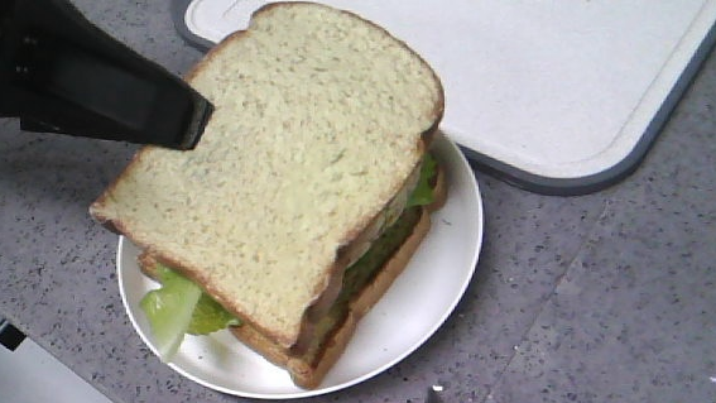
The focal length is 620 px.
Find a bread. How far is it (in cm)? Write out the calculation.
Location: (302, 164)
Edge pixels: (197, 281), (382, 30)
Size in the image = sqrt((382 - 197)**2 + (281 - 30)**2) = 312 px
Real size ~ 13.5 cm
Depth = focal length * real size / size in the image = 620 * 13.5 / 312 = 26.8 cm
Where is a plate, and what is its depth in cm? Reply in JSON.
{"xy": [423, 296], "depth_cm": 29.2}
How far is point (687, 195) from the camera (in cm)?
30.6
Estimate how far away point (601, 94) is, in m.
0.335
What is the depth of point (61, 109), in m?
0.258
